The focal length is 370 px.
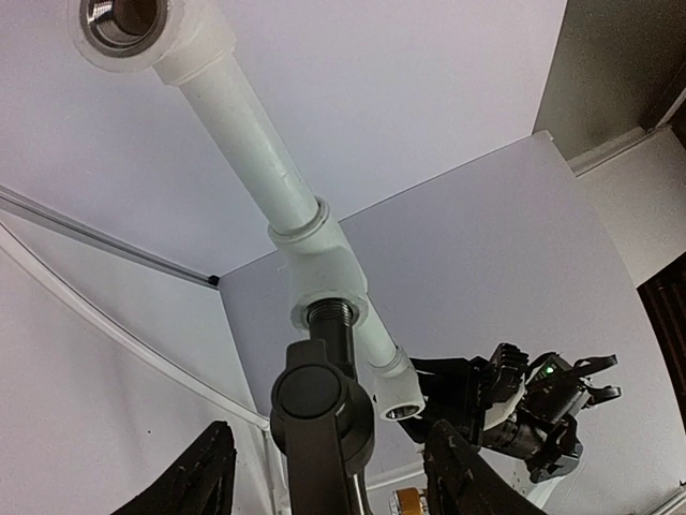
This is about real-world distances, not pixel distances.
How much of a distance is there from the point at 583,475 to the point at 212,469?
3.034ft

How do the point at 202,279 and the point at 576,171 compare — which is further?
the point at 576,171

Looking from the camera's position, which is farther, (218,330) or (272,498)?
(218,330)

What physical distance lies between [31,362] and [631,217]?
1833mm

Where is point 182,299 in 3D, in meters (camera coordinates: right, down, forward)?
(-0.319, 0.104, 0.723)

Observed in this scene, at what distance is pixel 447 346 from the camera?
0.77 m

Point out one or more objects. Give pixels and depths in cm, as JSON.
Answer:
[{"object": "black faucet", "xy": [322, 401], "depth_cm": 8.0}, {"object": "white pipe", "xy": [252, 140], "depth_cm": 13.9}]

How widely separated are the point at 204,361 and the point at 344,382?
69.8cm

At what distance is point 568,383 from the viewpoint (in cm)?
30.3

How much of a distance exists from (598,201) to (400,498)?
1446mm

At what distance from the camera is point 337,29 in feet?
1.33

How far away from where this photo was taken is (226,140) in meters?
0.14

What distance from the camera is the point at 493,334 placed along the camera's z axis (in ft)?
2.45

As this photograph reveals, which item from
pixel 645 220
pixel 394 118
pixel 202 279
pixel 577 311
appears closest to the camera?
pixel 394 118

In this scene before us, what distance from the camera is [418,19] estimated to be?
43.0 centimetres

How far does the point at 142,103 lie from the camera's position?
387 mm

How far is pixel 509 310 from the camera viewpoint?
0.75m

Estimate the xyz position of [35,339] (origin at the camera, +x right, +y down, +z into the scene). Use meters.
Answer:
(-0.364, 0.108, 0.334)
